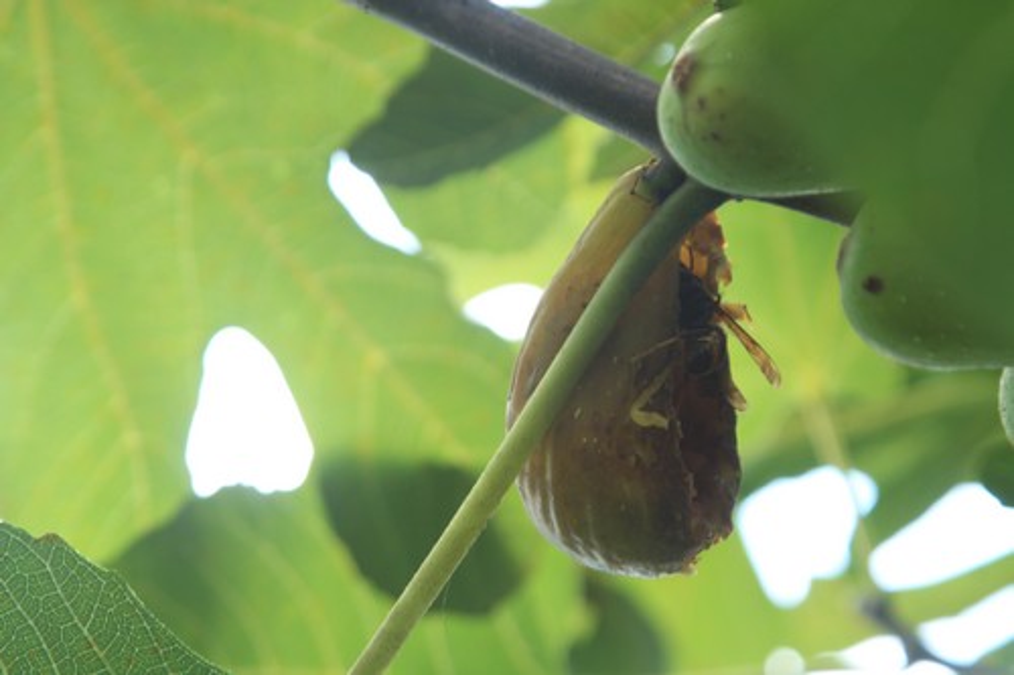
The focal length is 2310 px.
In camera coordinates, the green unripe fig near column 739, row 110 has a depth of 35.5 cm.
Relative to the camera, point column 477, row 104 sits at a depth of 57.8 cm.
The range from the camera to point column 905, row 197 is 26.2 cm.
